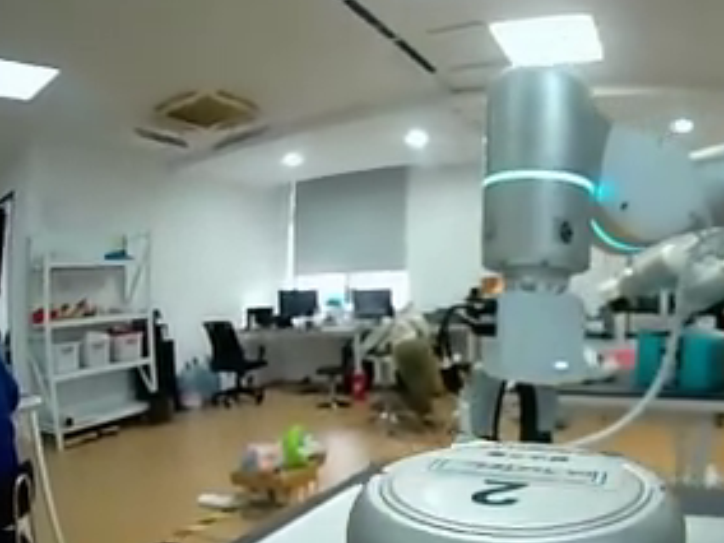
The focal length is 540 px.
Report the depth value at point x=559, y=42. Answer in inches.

~117.8 in

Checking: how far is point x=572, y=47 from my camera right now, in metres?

~3.025 m

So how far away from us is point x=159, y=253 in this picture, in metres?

~5.170 m

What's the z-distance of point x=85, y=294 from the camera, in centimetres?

~451.2 cm

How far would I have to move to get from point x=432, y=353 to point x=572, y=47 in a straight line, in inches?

~89.2 in

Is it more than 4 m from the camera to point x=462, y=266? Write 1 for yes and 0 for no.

1

